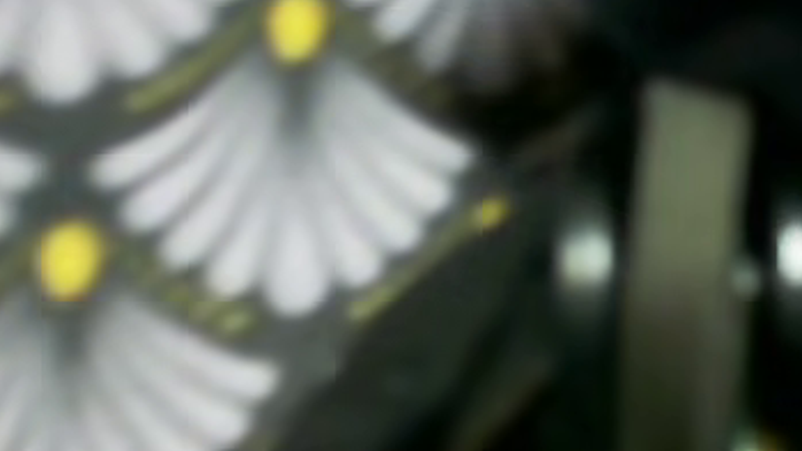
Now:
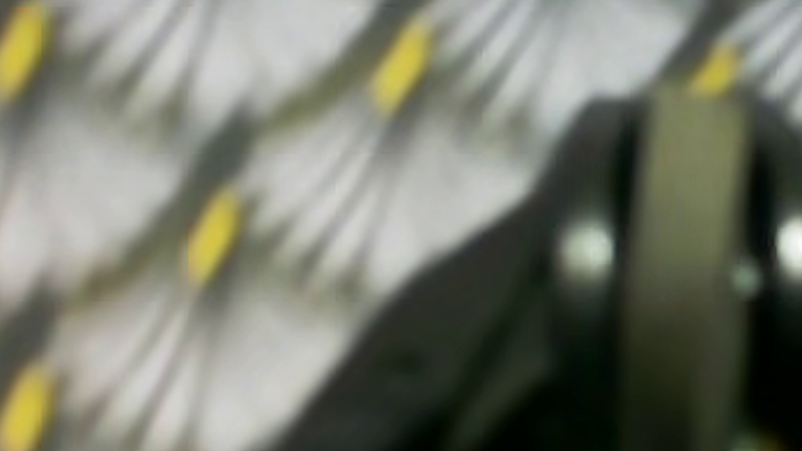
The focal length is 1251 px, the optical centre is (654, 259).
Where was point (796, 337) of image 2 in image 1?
on the gripper
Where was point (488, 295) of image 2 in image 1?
on the gripper
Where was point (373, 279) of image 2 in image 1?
out of view
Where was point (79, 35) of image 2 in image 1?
out of view
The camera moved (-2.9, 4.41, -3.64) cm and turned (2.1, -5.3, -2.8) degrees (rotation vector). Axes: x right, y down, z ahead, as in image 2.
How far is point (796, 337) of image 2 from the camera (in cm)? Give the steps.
Same point in image 1: it moves with the camera, so can't triangulate
Depth by eye ≈ 9.3 cm
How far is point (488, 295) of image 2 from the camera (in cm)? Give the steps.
Same point in image 1: it moves with the camera, so can't triangulate
Depth by eye ≈ 9.6 cm
